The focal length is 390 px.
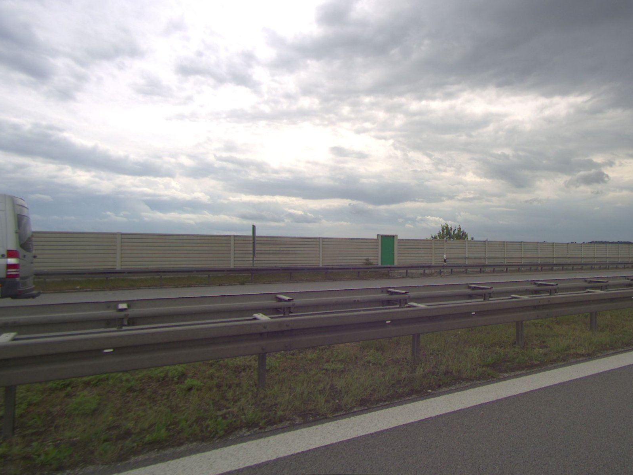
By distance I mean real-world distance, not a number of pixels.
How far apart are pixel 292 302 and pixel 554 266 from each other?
32455 millimetres

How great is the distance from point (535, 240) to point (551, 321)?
26384 millimetres

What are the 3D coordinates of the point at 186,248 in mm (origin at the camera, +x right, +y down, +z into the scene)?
(-6157, 531, 19037)

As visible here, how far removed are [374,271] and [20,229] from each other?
16.4m

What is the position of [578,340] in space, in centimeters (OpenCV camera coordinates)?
(392, 148, 556)

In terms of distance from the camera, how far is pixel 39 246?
9.07m

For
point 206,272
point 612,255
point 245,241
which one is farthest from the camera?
point 612,255

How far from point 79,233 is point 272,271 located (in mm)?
11616

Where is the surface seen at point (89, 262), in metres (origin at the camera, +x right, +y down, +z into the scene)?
(-5.27, 0.56, 9.44)

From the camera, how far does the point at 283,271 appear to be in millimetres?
20427

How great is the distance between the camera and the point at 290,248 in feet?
70.4

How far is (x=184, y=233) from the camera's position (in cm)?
1908

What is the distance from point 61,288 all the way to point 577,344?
33.7 feet

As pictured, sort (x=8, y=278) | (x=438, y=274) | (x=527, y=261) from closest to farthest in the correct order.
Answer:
(x=8, y=278)
(x=438, y=274)
(x=527, y=261)

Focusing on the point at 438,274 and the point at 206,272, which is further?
the point at 438,274

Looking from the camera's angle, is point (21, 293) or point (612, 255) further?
point (612, 255)

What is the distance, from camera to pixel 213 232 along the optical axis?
19712 millimetres

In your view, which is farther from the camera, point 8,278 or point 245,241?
point 245,241

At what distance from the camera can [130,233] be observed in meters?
9.89

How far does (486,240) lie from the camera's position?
27347 mm

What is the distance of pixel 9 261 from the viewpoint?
8791 mm

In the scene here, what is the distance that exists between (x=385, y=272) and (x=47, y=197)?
54.8 feet

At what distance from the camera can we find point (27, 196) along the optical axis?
30.0 ft
